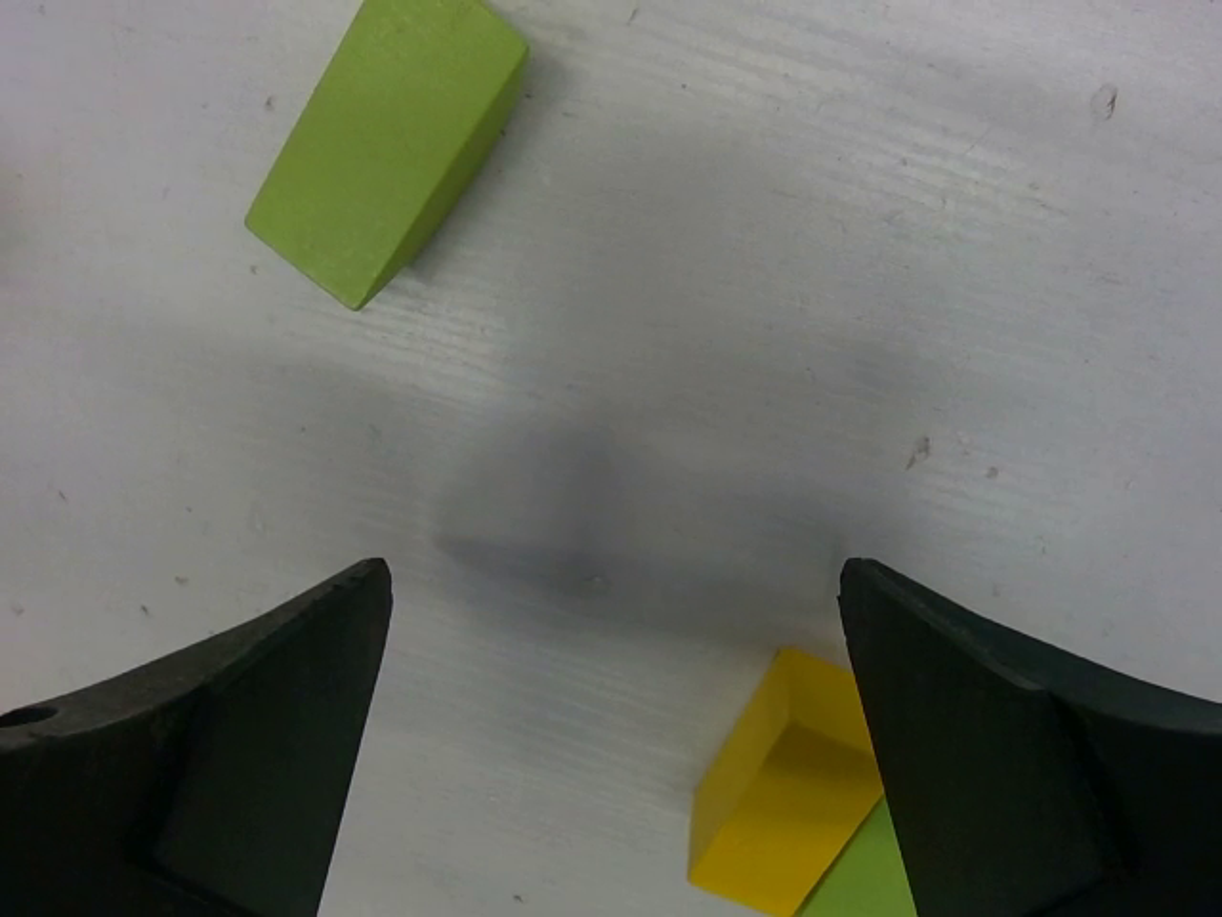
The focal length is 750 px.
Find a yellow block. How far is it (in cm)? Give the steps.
Pixel: (791, 784)
Endpoints: (722, 749), (855, 828)
Apparent size = √((855 - 722)² + (828 - 749)²) = 155 px
True size ≈ 3.2 cm
Distance from the camera = focal length · true size / apparent size = 750 · 3.2 / 155 = 15.5 cm
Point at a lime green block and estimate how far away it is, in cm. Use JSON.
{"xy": [405, 115], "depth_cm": 11.5}
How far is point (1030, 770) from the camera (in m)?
0.08
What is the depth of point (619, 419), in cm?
14.9
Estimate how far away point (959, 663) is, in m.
0.10
